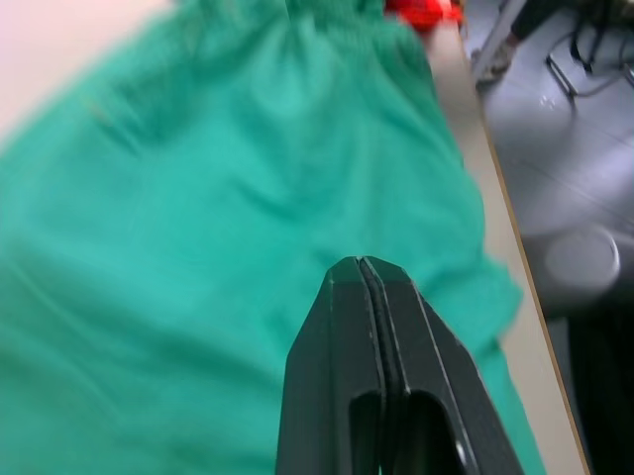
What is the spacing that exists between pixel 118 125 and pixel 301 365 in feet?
0.592

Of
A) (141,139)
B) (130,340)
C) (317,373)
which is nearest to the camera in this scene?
(317,373)

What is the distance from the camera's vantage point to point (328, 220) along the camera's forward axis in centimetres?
18.9

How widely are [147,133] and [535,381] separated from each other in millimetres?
224

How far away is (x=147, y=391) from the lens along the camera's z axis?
5.48 inches

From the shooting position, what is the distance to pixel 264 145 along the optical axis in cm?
20.8

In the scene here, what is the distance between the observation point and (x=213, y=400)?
0.142 meters

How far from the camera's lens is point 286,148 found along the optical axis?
20.3cm

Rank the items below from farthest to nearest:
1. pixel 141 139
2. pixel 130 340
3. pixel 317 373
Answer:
pixel 141 139, pixel 130 340, pixel 317 373

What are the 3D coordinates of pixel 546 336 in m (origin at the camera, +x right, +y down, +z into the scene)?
(0.111, 0.048, 0.188)

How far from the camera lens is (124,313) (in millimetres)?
146

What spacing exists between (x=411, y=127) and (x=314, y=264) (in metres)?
0.119

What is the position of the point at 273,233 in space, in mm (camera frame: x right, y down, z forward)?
(-21, -2, 188)

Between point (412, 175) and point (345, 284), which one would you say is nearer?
point (345, 284)

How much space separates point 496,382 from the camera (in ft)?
0.560

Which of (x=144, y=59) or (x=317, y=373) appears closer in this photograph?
(x=317, y=373)

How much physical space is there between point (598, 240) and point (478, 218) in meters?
0.241

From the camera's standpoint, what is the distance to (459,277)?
19.4 cm

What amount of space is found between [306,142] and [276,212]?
42 mm

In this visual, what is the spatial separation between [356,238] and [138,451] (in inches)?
4.77

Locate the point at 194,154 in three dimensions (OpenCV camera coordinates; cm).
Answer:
(-6.3, -4.3, 20.3)

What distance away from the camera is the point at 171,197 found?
7.29 inches

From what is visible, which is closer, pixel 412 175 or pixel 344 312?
pixel 344 312
